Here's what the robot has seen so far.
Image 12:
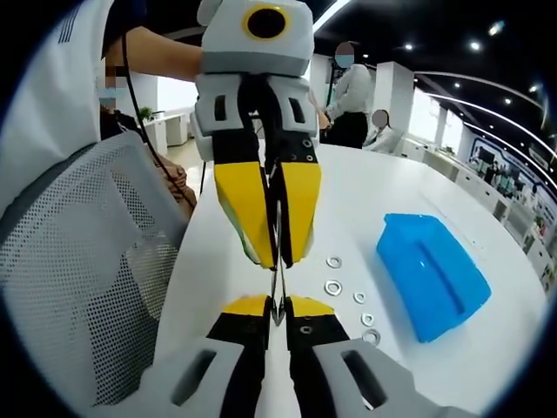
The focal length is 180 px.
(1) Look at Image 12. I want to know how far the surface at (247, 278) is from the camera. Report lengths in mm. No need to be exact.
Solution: 179 mm
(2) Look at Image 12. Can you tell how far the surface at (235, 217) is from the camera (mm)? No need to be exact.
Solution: 74 mm
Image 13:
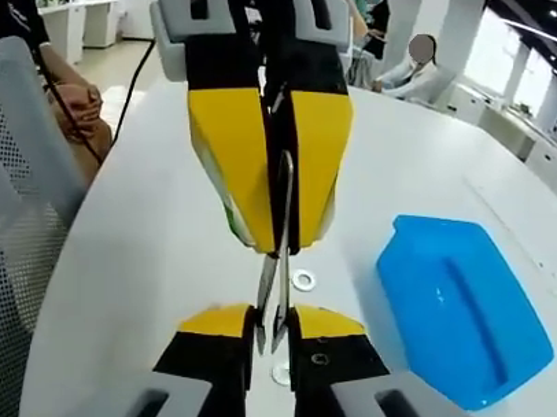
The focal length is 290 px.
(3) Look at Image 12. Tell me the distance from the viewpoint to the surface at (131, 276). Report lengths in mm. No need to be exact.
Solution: 151 mm
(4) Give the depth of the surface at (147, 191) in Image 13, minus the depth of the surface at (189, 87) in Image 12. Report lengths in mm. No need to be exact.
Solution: -3001 mm
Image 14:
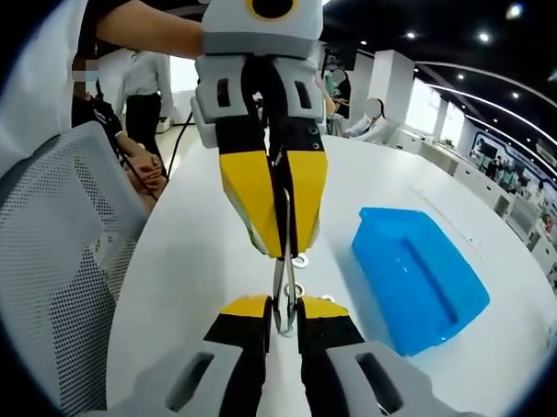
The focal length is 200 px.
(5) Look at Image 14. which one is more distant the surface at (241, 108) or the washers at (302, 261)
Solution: the washers at (302, 261)
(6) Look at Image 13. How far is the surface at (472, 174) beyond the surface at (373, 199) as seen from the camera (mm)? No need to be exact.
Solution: 165 mm
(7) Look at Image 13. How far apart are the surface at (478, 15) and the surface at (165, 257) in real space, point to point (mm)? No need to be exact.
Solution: 4996 mm
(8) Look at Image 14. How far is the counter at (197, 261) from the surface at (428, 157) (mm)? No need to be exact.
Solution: 3316 mm
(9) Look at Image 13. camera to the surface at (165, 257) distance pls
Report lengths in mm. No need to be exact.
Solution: 201 mm
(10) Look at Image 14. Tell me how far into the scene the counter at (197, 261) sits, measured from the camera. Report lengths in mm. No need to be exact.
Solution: 182 mm
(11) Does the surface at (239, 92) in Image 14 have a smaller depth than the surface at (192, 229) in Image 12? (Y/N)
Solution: Y
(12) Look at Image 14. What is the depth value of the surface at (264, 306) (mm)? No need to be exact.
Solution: 89 mm
